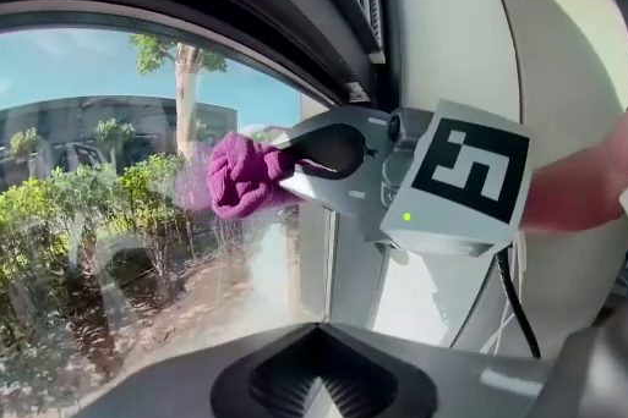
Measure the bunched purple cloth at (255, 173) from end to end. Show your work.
Real size ≈ 7.1 cm
Edge pixels: (207, 178), (292, 170)
Size in pixels = √((292 − 207)² + (178 − 170)²) = 85 px
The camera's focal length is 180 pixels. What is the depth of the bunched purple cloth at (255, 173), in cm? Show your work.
Depth = focal length × real size ÷ size in pixels = 180 × 7.1 ÷ 85 = 15.0 cm
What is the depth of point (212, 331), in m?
0.67
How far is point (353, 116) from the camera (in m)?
0.14
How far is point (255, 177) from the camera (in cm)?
14.4
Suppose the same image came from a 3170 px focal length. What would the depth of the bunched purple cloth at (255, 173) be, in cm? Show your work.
Depth = focal length × real size ÷ size in pixels = 3170 × 7.1 ÷ 85 = 264.8 cm
